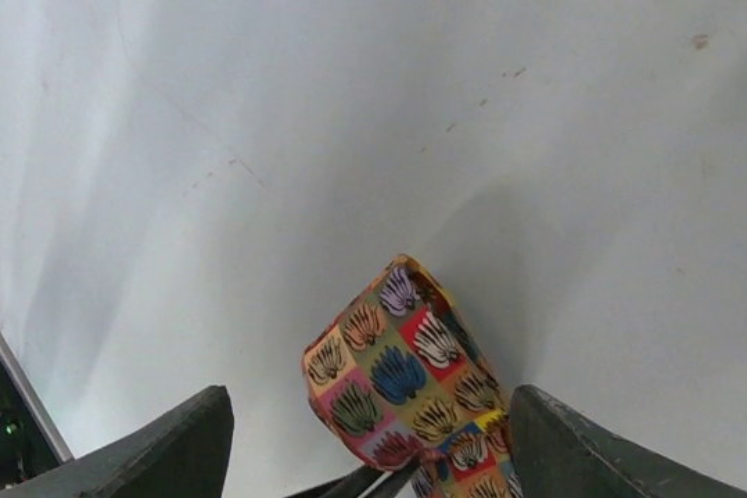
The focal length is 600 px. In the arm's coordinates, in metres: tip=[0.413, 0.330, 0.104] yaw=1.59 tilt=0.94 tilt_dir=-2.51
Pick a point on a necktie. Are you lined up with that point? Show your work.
Necktie: at (408, 398)
Spot straight below the gripper: (528, 338)
Error right in the image ~ -0.022 m
Error up in the image ~ -0.017 m
Image right, in the arm's axes = (cos(yaw), sin(yaw)) = (cos(1.59), sin(1.59)) = (-0.019, 1.000)
Image up, in the arm's axes = (-sin(yaw), cos(yaw)) = (-1.000, -0.019)
Move = error right * image right + error up * image up = -0.022 * (-0.019, 1.000) + (-0.017) * (-1.000, -0.019) = (0.017, -0.022) m
Goal = tip + move = (0.413, 0.330) + (0.017, -0.022) = (0.430, 0.308) m
Length of the move = sqrt(0.017**2 + (-0.022)**2) = 0.028 m
Lined up (within 0.02 m)? 0.028 >= 0.02, so no
